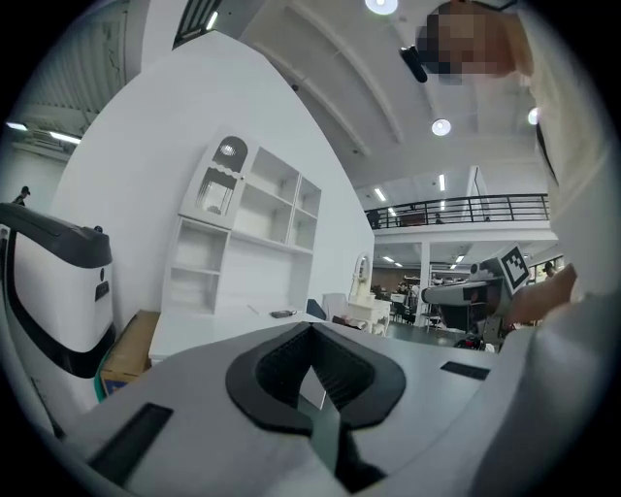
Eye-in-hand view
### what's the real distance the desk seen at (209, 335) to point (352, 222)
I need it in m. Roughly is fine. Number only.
2.2

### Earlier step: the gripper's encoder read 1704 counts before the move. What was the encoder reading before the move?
1704 counts

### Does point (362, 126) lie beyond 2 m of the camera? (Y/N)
Y

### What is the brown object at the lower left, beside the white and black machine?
It looks like a cardboard box.

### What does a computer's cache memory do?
Stores frequently used data for quick access

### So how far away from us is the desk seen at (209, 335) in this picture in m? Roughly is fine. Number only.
0.5

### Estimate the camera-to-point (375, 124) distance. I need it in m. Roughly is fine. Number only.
3.7

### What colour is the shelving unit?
The shelving unit is white.

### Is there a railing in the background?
Yes, a dark railing runs along the upper level.

